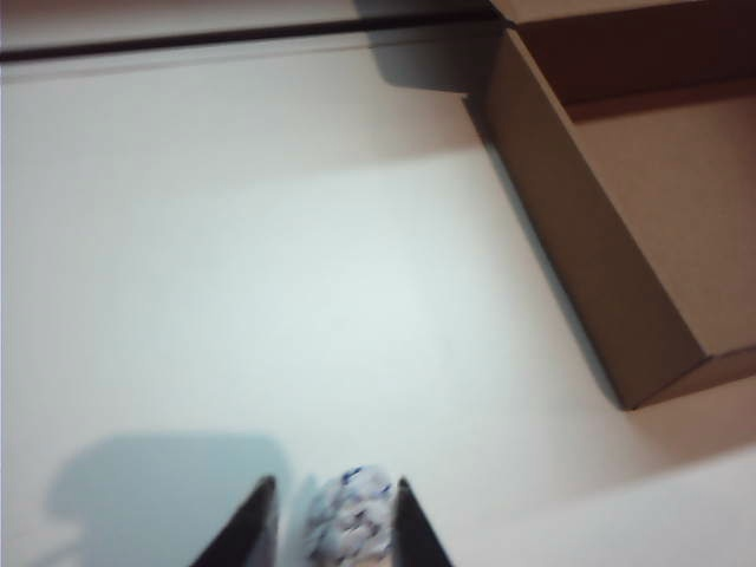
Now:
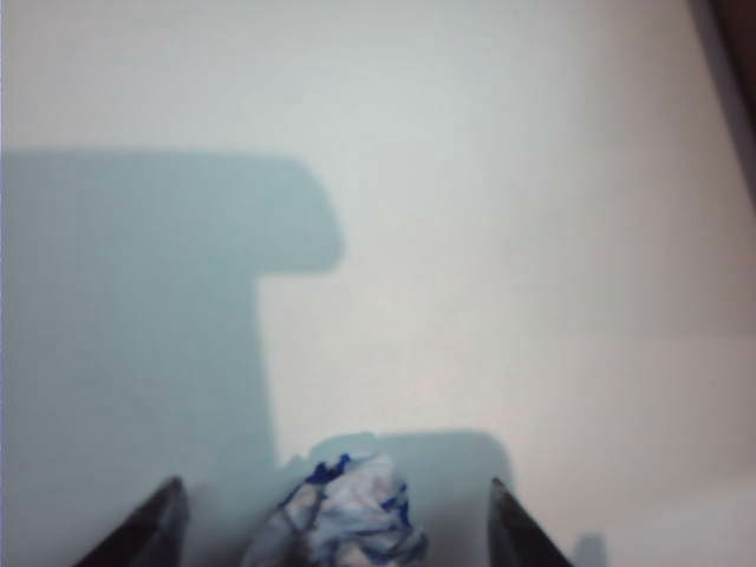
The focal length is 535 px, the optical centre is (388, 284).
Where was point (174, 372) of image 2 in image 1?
[272, 429]
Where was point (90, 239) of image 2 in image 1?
[235, 364]
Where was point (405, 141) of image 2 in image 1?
[390, 315]
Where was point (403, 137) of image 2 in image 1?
[389, 313]
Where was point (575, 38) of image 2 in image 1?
[474, 266]
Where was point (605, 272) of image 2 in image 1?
[499, 377]
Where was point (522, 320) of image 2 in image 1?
[455, 402]
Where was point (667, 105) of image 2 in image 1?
[525, 294]
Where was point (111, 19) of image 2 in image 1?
[251, 266]
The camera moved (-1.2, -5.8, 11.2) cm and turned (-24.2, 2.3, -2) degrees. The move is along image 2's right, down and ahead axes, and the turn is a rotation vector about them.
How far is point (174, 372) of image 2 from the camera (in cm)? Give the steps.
In image 1: (272, 429)
Lens distortion: small
Corrected for the turn = (272, 429) rotated by (24.2, -2.3, 2) degrees = (251, 195)
Disparity in y = 195 - 372 = -177 px
Pixels from centre = 195 - 284 = -89 px
Depth = (focal length * move down - pixels from centre * move ahead) / disparity = (535 * (-5.8) - (-89) * 11.2) / (-177) = (-3103 - (-996.8)) / (-177) = -2106.2 / (-177) = 11.9 cm
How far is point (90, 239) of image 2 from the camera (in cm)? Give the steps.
In image 1: (235, 364)
Lens distortion: small
Corrected for the turn = (235, 364) rotated by (24.2, -2.3, 2) degrees = (208, 127)
Disparity in x = 208 - 90 = 118 px
Pixels from centre = 208 - 388 = -180 px
Depth = (focal length * move right - pixels from centre * move ahead) / disparity = (535 * (-1.2) - (-180) * 11.2) / 118 = (-642 - (-2016)) / 118 = 1374 / 118 = 11.6 cm
